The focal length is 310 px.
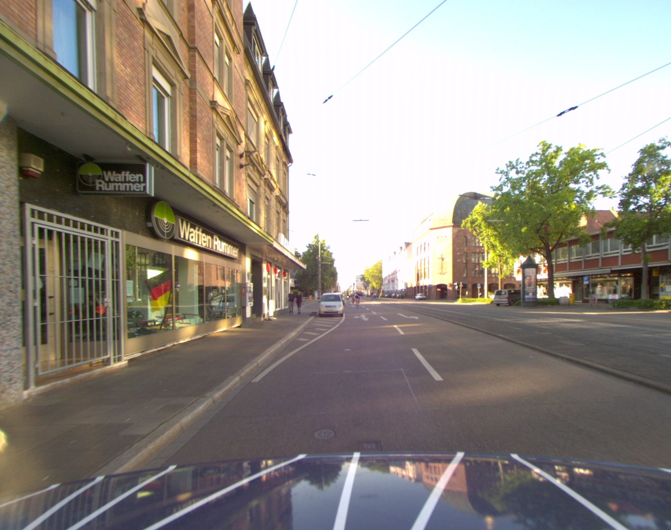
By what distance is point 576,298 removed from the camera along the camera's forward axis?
122 ft

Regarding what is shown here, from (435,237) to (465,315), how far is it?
5333 centimetres

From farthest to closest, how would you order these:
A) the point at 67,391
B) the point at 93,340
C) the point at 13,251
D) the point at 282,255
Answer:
1. the point at 282,255
2. the point at 93,340
3. the point at 67,391
4. the point at 13,251

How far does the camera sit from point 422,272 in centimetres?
7826

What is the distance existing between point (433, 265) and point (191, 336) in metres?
64.6

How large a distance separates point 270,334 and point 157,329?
448cm

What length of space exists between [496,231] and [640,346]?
124 ft

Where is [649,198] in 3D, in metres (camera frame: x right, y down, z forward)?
(24.01, -5.07, 22.41)

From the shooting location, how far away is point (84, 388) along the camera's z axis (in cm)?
524

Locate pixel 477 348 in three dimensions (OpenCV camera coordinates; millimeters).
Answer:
(3955, 2301, 7998)

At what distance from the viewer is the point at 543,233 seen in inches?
1294

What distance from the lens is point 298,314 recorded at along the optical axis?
2279 cm

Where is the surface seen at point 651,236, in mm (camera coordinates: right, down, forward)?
(29954, -2721, 27350)

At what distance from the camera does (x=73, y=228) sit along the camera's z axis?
211 inches

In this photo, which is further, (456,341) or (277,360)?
(456,341)

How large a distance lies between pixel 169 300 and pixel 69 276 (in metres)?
3.53

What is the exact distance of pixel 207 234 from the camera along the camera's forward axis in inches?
407

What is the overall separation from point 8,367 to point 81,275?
1.86 metres

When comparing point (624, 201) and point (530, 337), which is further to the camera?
point (624, 201)

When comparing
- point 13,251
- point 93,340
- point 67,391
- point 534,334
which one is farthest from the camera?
point 534,334

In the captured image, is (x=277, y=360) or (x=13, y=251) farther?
(x=277, y=360)

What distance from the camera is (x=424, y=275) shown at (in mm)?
75287

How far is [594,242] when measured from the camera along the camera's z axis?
3312 cm
